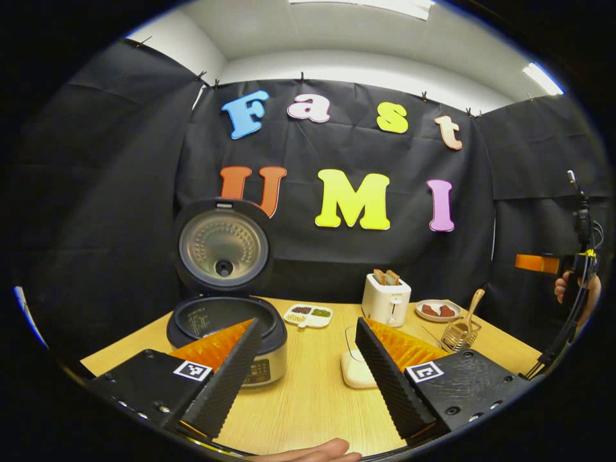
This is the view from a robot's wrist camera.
| measured depth of point [267, 292] | 35.2 inches |
| closest between point [227, 184] and point [188, 244] | point [188, 244] |
| distance camera to point [344, 237] | 35.6 inches |
| measured distance point [386, 137] to point [264, 237] | 35.4 inches |
| distance between point [188, 244] and point [227, 184] | 23.5 inches |
